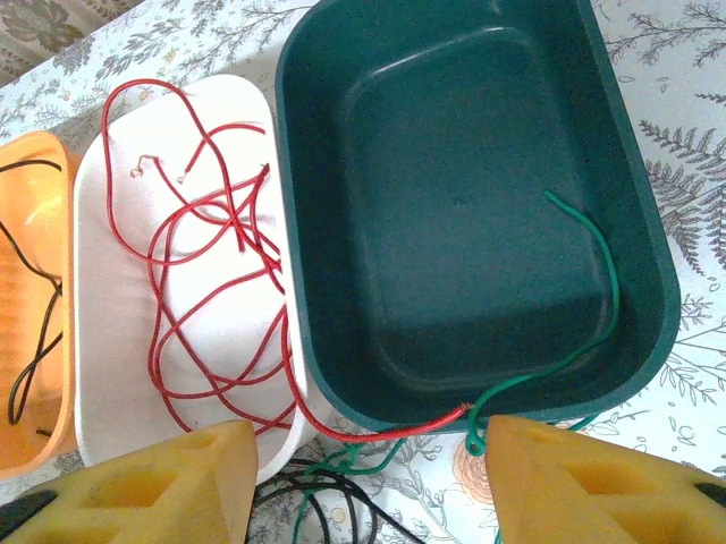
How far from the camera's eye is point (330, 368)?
224mm

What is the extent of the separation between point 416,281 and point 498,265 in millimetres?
49

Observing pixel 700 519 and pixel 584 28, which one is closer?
pixel 700 519

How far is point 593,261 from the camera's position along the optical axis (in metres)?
0.234

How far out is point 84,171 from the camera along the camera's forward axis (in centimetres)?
30.6

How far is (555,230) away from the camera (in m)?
0.246

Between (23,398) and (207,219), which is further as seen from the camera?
(23,398)

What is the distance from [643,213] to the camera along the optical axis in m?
0.177

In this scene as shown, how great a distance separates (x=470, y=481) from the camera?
24.4 cm

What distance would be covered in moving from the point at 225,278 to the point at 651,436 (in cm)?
27.8

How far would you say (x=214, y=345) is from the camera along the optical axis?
12.49 inches

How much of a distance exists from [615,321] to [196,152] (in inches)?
11.98

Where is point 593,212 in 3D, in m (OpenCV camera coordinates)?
(0.121, -0.032, 0.234)

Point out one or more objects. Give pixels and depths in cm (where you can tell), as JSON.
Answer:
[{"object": "green cable", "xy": [616, 297]}, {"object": "red cable", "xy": [163, 298]}, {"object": "teal tray", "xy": [305, 227], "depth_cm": 24.2}]

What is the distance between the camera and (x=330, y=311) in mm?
244

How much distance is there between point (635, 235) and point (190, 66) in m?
0.365

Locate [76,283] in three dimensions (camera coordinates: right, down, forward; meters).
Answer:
(-0.190, 0.008, 0.288)
